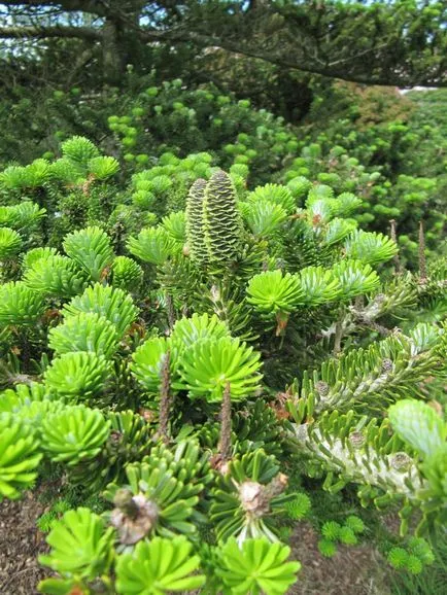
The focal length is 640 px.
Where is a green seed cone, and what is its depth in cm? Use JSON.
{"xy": [221, 219], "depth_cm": 39.2}
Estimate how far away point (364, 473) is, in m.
0.311
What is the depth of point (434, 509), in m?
0.266
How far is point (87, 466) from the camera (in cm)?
28.7
